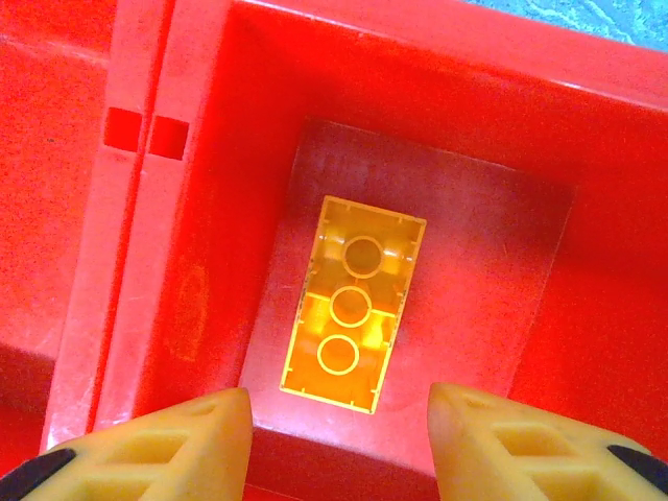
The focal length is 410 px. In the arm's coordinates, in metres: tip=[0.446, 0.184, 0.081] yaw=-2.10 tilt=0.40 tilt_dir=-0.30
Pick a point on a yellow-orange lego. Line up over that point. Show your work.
Yellow-orange lego: pixel (355, 303)
Going straight down, the gripper lands at: (349, 355)
Offset right in the image ≈ 0.002 m
Offset up in the image ≈ 0.017 m
Image right, in the arm's axes = (cos(yaw), sin(yaw)) = (cos(-2.10), sin(-2.10)) = (-0.505, -0.863)
Image up, in the arm's axes = (-sin(yaw), cos(yaw)) = (0.863, -0.505)
Move = offset right × image right + offset up × image up = 0.002 × (-0.505, -0.863) + 0.017 × (0.863, -0.505) = (0.014, -0.010) m
Goal = tip + move = (0.446, 0.184) + (0.014, -0.010) = (0.460, 0.174) m
Distance to move = √(0.014² + (-0.010)²) = 0.017 m
Lined up already (within 0.02 m)? 0.017 < 0.02, so yes
